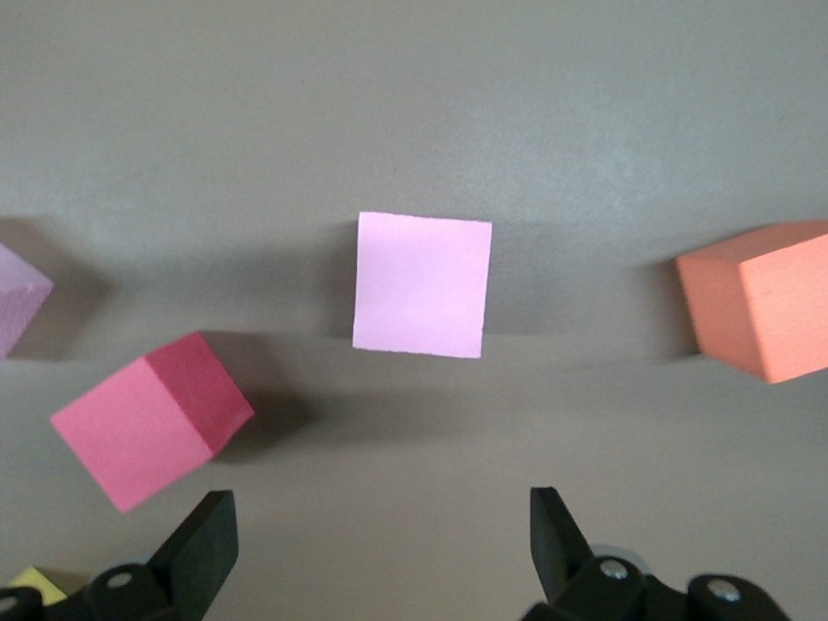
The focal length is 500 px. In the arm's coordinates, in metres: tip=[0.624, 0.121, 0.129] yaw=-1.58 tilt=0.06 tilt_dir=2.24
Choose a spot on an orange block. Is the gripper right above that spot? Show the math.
Orange block: pixel (757, 299)
Spot straight below the gripper: (406, 380)
Offset right in the image ≈ 0.162 m
Offset up in the image ≈ 0.053 m
Image right, in the arm's axes = (cos(yaw), sin(yaw)) = (cos(-1.58), sin(-1.58)) = (-0.009, -1.000)
Image up, in the arm's axes = (-sin(yaw), cos(yaw)) = (1.000, -0.009)
Move = offset right * image right + offset up * image up = 0.162 * (-0.009, -1.000) + 0.053 * (1.000, -0.009) = (0.052, -0.162) m
New position = tip + move = (0.624, 0.121) + (0.052, -0.162) = (0.676, -0.041) m
Length of the move = sqrt(0.052^2 + (-0.162)^2) = 0.170 m
Lined up (within 0.02 m)? 0.170 >= 0.02, so no
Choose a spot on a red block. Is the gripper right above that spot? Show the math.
Red block: pixel (149, 418)
Spot straight below the gripper: (406, 380)
Offset right in the image ≈ -0.121 m
Offset up in the image ≈ -0.001 m
Image right, in the arm's axes = (cos(yaw), sin(yaw)) = (cos(-1.58), sin(-1.58)) = (-0.009, -1.000)
Image up, in the arm's axes = (-sin(yaw), cos(yaw)) = (1.000, -0.009)
Move = offset right * image right + offset up * image up = -0.121 * (-0.009, -1.000) + (-0.001) * (1.000, -0.009) = (0.000, 0.121) m
New position = tip + move = (0.624, 0.121) + (0.000, 0.121) = (0.624, 0.242) m
Length of the move = sqrt(0.000^2 + 0.121^2) = 0.121 m
Lined up (within 0.02 m)? 0.121 >= 0.02, so no
